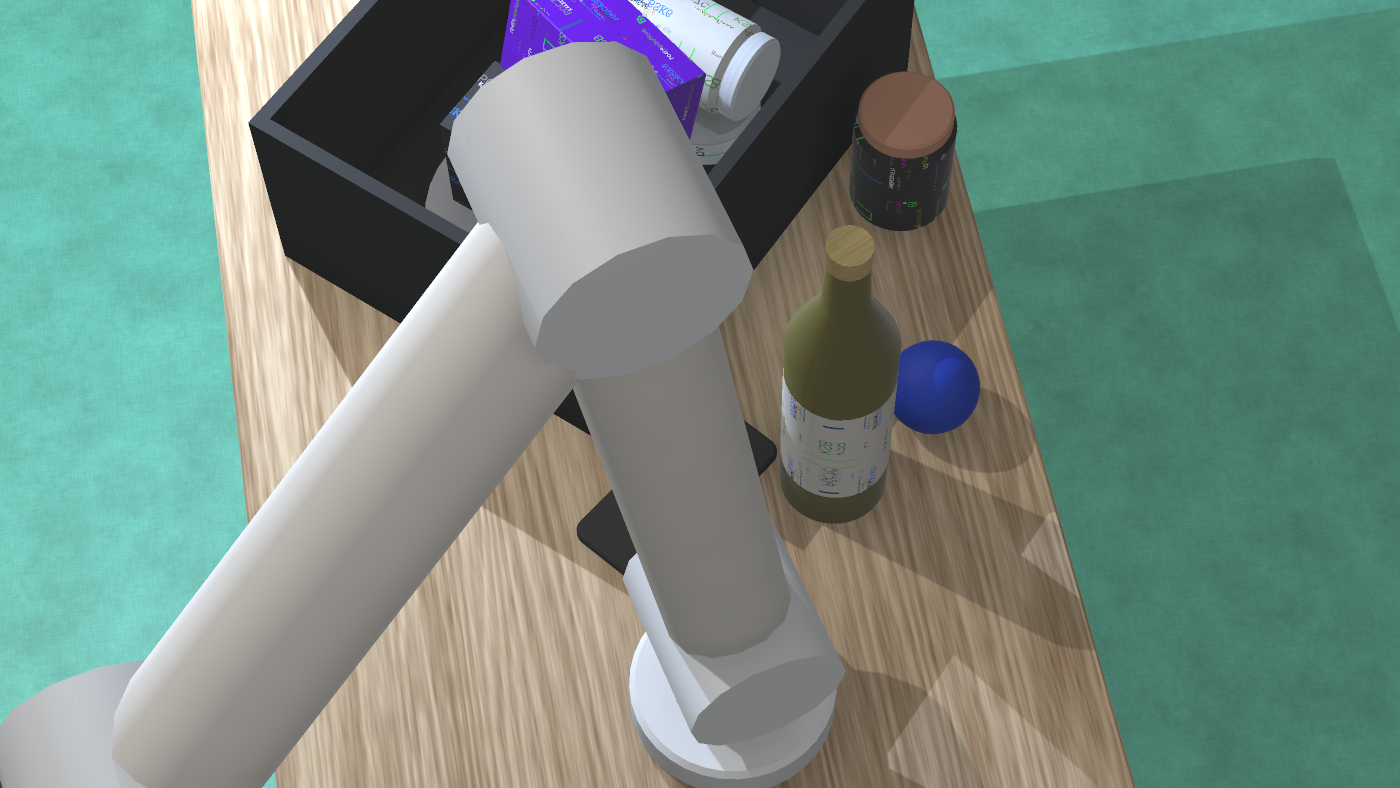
When the spot at (221, 777) and the jar at (902, 151) are compared by camera distance, the farther is the jar at (902, 151).
Measured from the camera, the spot at (11, 327) sits behind the bottle at (839, 389) by 1.10 metres.
Seen from the camera, the ball at (935, 387) lies at a depth of 1.80 metres.
Comparing how far the spot at (69, 196) and the spot at (545, 578) are from the camera, the nearer is the spot at (545, 578).
The range offset of the spot at (165, 624) beyond the spot at (897, 205) is 0.68 metres.
The range from the camera to the spot at (909, 400) is 1.81 metres.
